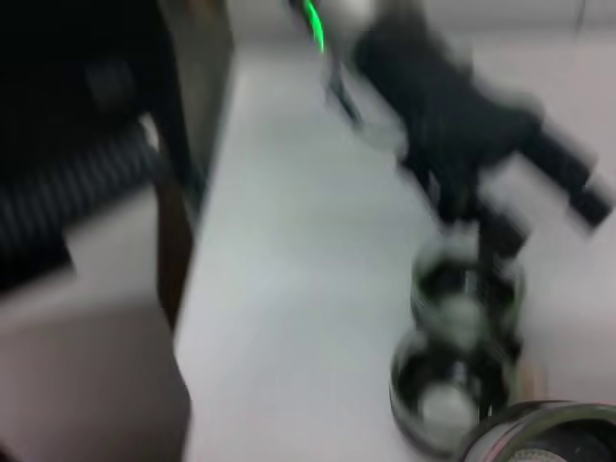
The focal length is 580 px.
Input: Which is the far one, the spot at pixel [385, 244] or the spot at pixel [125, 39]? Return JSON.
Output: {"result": "spot at pixel [125, 39]"}
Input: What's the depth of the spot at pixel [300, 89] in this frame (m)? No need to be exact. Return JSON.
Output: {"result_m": 0.62}
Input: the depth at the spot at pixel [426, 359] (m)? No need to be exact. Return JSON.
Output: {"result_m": 0.39}
